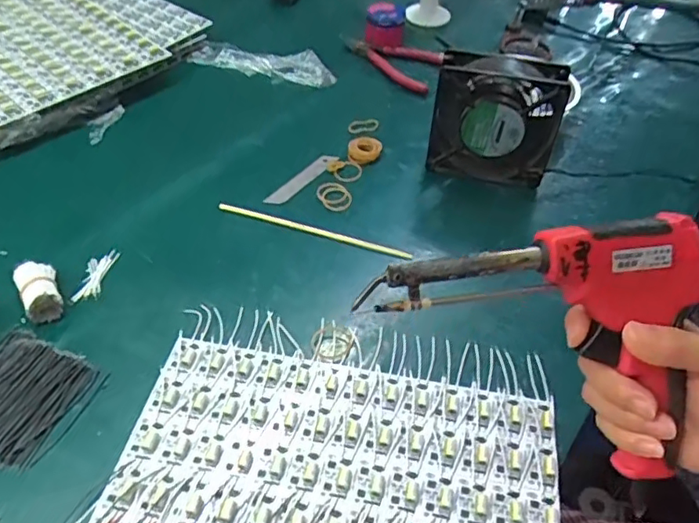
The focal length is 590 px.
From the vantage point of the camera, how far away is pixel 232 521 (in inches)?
14.54

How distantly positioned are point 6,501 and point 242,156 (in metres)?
0.41

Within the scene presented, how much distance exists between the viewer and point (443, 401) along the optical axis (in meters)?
0.43

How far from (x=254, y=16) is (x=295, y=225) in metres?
0.45

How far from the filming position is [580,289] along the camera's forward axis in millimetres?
318

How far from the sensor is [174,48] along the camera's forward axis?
745mm

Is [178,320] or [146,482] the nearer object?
[146,482]

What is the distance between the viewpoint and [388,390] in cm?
43.9

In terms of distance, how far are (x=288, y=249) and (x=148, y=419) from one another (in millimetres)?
195

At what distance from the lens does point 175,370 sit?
0.45 m

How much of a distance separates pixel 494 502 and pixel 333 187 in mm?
336

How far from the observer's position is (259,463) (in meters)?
0.40

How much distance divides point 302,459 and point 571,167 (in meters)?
0.41

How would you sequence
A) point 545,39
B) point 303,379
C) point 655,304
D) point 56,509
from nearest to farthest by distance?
point 655,304 < point 56,509 < point 303,379 < point 545,39

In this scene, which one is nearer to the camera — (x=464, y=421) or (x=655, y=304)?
(x=655, y=304)

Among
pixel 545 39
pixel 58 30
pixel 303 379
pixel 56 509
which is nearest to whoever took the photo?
pixel 56 509

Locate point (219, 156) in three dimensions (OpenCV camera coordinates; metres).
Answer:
(-0.146, -0.118, 0.663)

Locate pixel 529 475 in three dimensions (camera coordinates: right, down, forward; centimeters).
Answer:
(12.2, 14.6, 39.9)

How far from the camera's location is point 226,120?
0.71 metres

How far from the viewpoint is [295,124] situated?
2.267 ft

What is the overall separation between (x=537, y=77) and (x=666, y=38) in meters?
0.36

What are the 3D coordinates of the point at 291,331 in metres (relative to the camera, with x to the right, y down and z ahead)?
(-0.047, 0.057, 0.477)

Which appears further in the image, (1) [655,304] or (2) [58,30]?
(2) [58,30]
